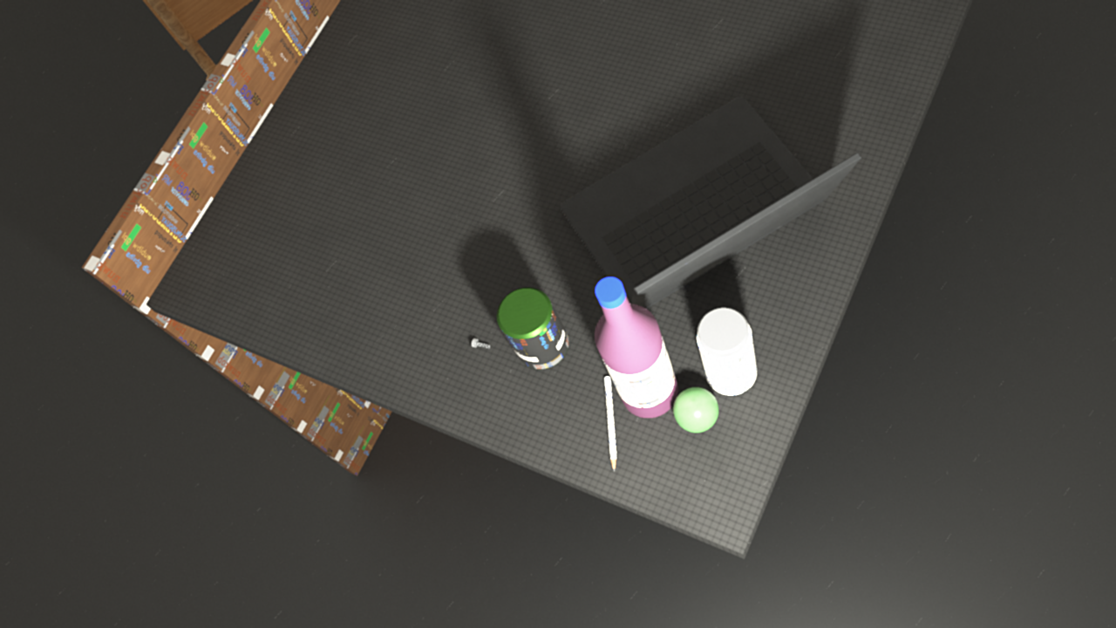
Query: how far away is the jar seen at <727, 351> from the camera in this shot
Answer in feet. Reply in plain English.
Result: The depth is 4.2 ft.
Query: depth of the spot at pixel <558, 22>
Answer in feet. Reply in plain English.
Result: 5.7 ft, roughly.
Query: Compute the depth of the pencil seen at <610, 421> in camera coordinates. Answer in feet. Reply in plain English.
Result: That's 4.6 ft.
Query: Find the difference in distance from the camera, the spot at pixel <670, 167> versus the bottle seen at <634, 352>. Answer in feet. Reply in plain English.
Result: Roughly 1.0 ft.
